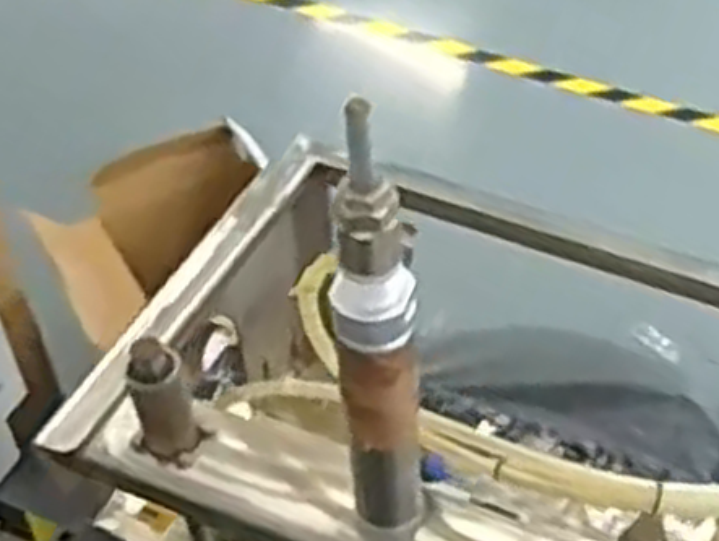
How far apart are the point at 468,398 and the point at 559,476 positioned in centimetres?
34.9

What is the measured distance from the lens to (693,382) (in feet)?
6.081

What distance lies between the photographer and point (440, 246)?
1800 mm

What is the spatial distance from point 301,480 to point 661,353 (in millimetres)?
1329

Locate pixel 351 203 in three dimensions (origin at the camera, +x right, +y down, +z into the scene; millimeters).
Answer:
(-2, -24, 446)

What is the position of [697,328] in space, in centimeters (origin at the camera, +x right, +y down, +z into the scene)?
(53.2, 9.2, 184.7)

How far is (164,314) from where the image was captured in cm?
71.9

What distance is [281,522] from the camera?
24.60 inches

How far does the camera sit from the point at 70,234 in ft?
5.986

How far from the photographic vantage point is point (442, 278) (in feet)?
5.888

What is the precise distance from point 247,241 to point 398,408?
251 millimetres

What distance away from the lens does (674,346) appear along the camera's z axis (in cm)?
186.2

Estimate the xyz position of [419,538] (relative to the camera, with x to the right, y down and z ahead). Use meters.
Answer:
(0.031, 0.136, 0.604)

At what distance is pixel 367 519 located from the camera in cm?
58.8

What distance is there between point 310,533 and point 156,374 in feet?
0.371

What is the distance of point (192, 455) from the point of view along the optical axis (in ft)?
2.137
